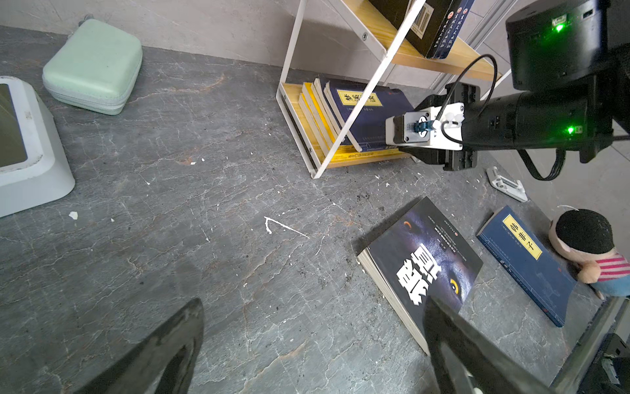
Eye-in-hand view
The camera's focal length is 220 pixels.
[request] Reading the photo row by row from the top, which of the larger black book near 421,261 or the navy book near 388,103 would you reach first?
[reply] The navy book
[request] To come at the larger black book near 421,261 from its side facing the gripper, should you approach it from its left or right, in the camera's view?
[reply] Left
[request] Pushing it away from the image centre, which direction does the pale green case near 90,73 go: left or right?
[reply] Left
